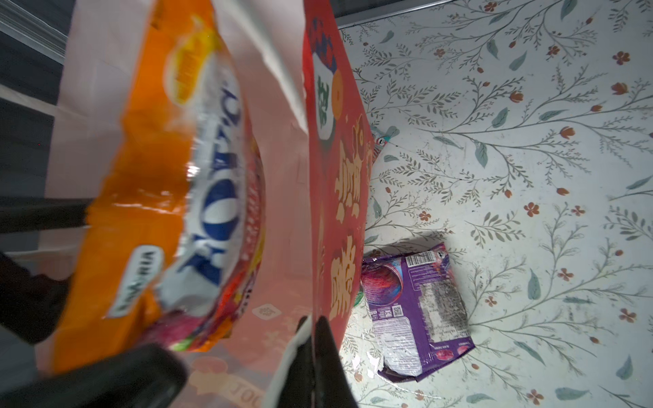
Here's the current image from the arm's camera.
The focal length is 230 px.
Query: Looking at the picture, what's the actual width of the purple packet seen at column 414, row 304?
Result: 11.4 cm
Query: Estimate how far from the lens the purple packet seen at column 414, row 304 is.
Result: 28.9 cm
